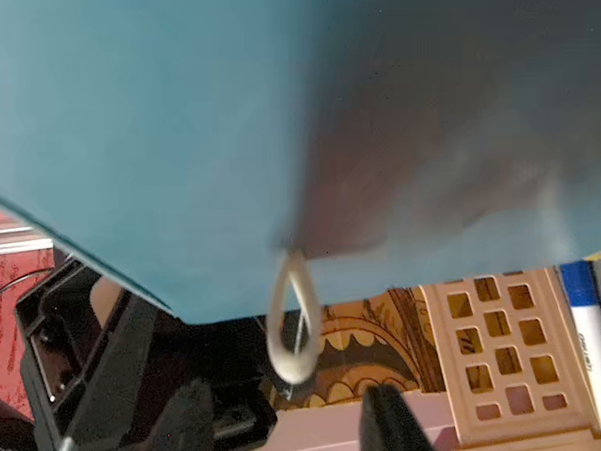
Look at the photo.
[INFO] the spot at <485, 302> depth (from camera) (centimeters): 36.7
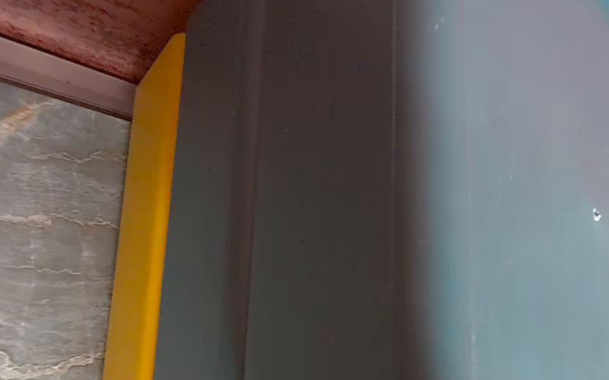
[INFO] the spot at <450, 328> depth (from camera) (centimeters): 8.5
